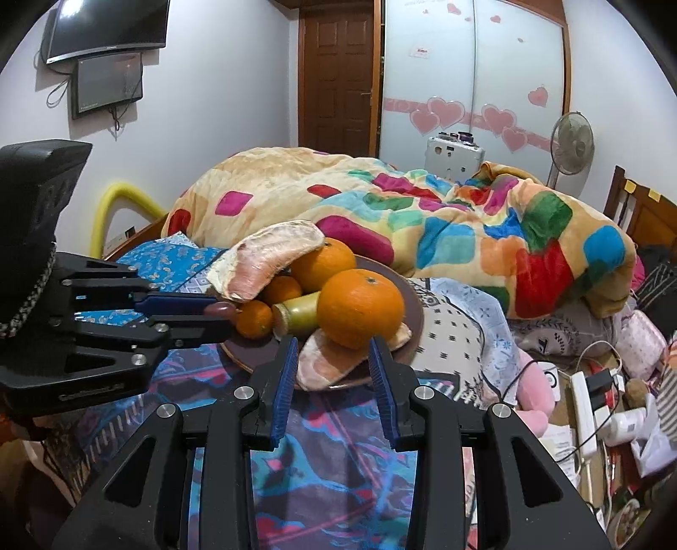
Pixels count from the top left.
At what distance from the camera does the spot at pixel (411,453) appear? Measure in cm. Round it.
14 cm

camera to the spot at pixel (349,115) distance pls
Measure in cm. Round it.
222 cm

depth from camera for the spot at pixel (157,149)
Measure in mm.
1105 mm

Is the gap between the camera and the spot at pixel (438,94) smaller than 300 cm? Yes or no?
yes

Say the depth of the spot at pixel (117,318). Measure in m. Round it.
0.23 m

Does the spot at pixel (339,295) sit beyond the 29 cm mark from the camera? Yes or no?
no

